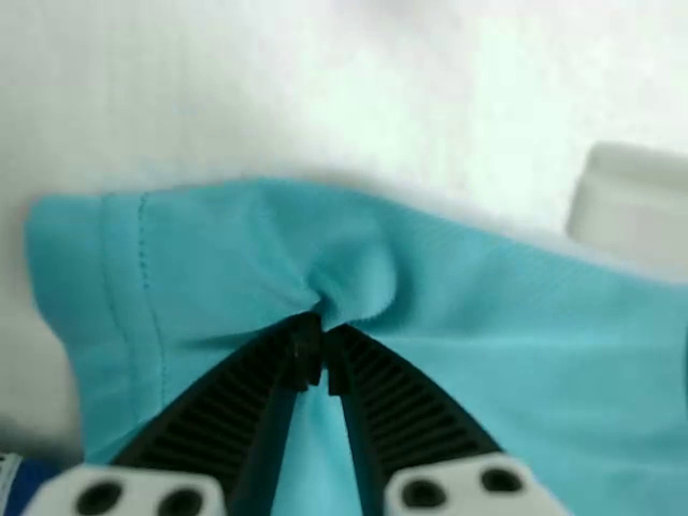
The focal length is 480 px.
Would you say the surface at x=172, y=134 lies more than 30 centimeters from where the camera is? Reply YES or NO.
NO.
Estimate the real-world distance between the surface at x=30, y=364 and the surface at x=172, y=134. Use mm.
About 78 millimeters.
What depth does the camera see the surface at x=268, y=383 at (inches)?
About 4.2 inches.
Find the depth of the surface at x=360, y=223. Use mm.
About 130 millimeters.
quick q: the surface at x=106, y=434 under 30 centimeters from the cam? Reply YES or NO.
YES.
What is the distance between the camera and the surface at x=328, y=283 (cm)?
About 13.2 centimeters.
